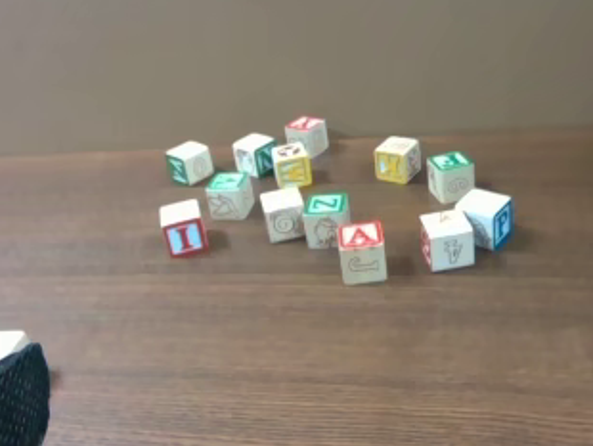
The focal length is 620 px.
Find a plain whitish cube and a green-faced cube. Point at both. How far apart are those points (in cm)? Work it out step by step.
Plain whitish cube: at (450, 247), depth ≈ 41.6 cm
Green-faced cube: at (326, 213), depth ≈ 45.6 cm
Gap in the image plane ≈ 8.7 cm
Depth gap = 45.6 - 41.6 = 4.0 cm
Total distance = √(gap in the image plane² + depth gap²) = √(8.7² + 4.0²) = 9.6 cm
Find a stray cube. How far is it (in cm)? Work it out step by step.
Pixel: (488, 207)
Edge pixels: (475, 188), (504, 241)
Size in the image = √((504 - 475)² + (241 - 188)²) = 60 px
Real size ≈ 4.4 cm
Distance from the camera = focal length · real size / size in the image = 620 · 4.4 / 60 = 45.5 cm
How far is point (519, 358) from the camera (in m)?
0.345
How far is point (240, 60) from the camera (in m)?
0.626
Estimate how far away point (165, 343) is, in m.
0.391
